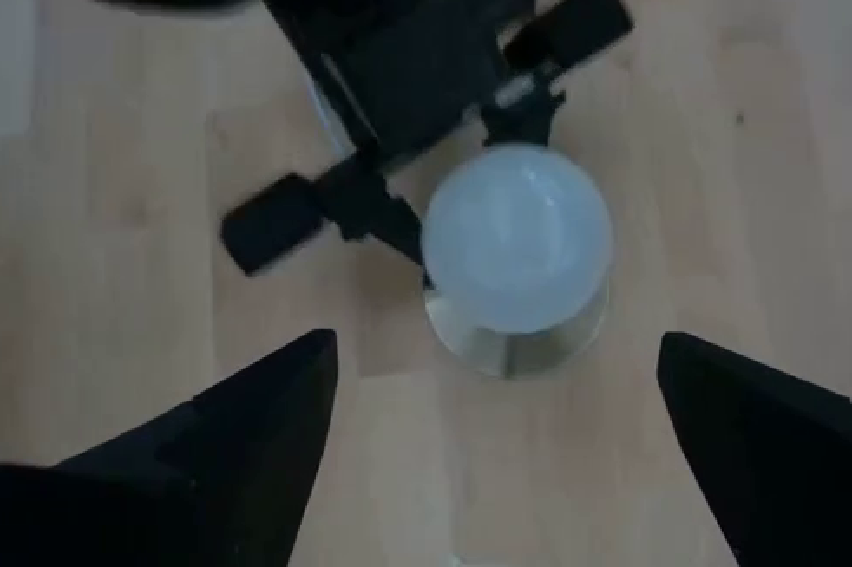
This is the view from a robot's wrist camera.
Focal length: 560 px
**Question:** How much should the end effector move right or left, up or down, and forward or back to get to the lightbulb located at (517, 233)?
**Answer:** Right: 0.5 inches, up: 0.1 inches, forward: 2.8 inches.

